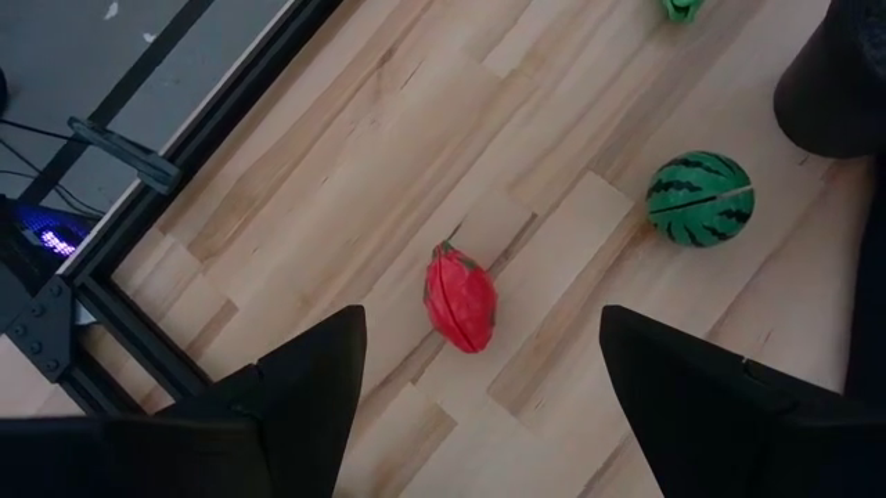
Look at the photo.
Is the striped green ball at 699,194's center x pixel coordinate less than the glossy red fruit at 460,291's?
=> no
After applying np.flipud to the image, which would appear lower, the glossy red fruit at 460,291 or the striped green ball at 699,194?
=> the striped green ball
Seen from behind a backlit sign showing this photo, does the glossy red fruit at 460,291 appear to the left or right of the striped green ball at 699,194?
=> right
Cropping in from just one edge, from which edge, top or bottom, would the striped green ball at 699,194 survive longer than the glossy red fruit at 460,291?
=> bottom
